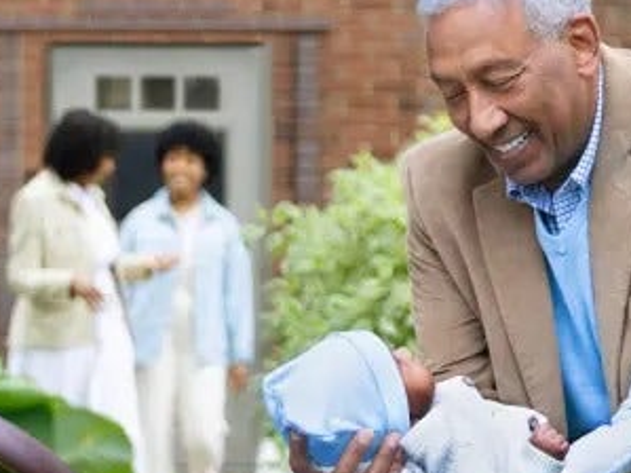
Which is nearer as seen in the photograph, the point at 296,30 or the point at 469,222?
the point at 469,222

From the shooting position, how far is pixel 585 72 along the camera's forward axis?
12.7ft

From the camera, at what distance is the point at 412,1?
15.5 m

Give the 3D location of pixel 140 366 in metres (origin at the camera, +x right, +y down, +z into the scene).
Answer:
(-0.68, 0.51, 12.86)

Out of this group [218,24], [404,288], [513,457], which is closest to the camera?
[513,457]

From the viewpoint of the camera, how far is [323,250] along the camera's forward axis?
9.22 m

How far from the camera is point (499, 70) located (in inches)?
146

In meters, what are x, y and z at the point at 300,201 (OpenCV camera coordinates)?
(-0.07, -0.16, 15.60)

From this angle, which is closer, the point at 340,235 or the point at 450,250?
the point at 450,250

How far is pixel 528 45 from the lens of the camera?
3.73m

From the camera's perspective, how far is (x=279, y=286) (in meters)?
9.54

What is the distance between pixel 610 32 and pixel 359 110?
125cm

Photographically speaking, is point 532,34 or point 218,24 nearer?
point 532,34

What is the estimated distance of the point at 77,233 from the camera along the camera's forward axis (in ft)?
39.9

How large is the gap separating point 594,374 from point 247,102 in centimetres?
1166

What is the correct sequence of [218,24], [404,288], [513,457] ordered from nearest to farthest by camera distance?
[513,457] < [404,288] < [218,24]

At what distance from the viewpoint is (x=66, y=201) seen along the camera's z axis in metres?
12.2

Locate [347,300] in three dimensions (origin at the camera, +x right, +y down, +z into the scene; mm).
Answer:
(85, 173, 8847)

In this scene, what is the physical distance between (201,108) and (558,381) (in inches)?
460

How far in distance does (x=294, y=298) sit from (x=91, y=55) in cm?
644

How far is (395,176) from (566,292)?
5.24 meters

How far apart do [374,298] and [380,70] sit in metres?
6.88

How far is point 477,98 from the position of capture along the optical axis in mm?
3726
